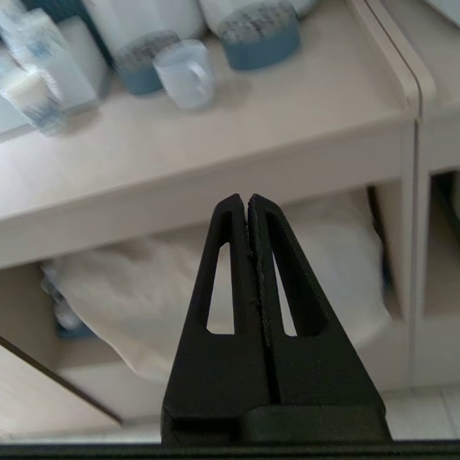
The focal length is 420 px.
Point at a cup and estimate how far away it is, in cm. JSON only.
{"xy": [183, 68], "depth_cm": 55.3}
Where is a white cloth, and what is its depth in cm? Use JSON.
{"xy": [126, 280], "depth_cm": 91.7}
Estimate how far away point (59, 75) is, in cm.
70.3
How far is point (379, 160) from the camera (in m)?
0.516
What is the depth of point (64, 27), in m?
0.735
